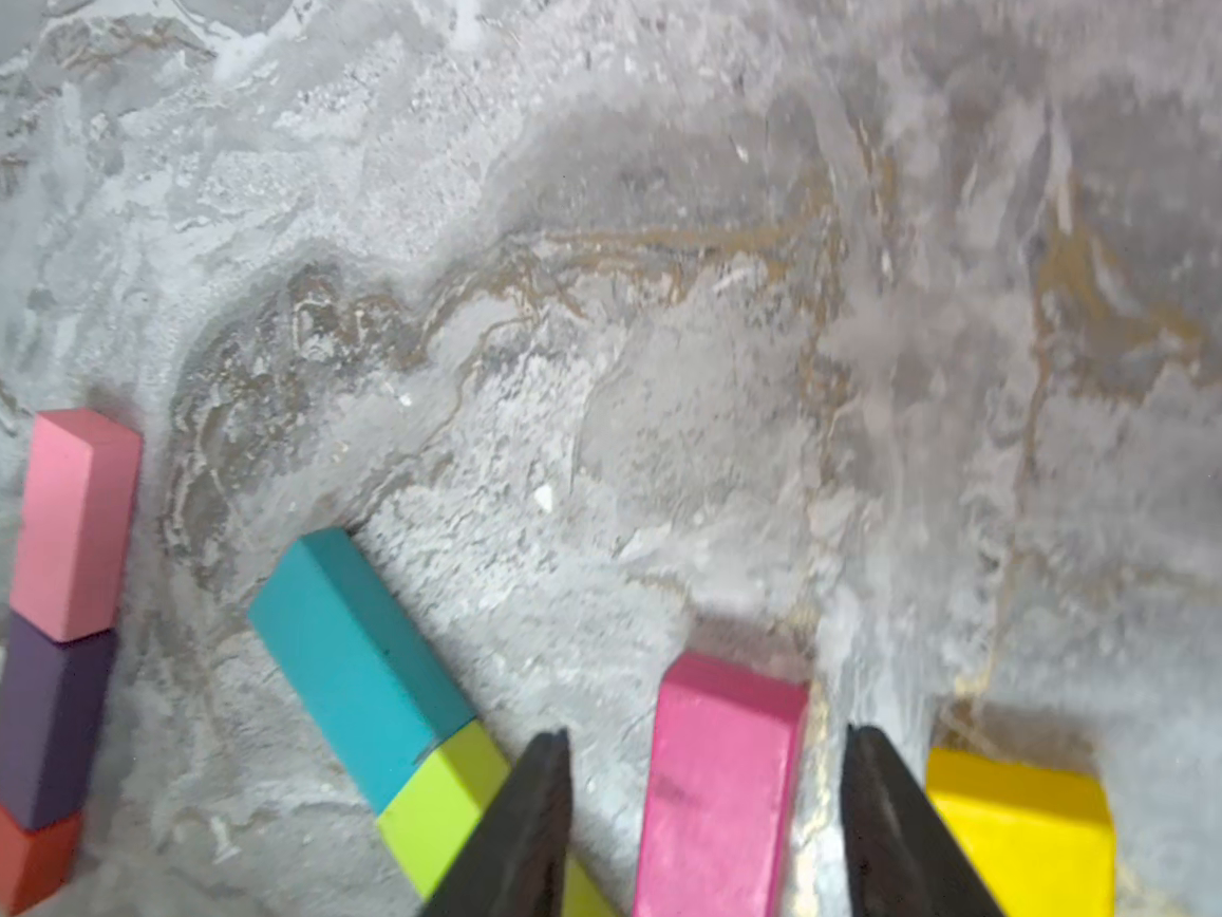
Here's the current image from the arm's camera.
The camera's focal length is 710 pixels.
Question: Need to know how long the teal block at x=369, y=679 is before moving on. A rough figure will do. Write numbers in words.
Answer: Two inches.

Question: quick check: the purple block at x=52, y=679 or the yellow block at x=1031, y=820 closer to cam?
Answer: The yellow block.

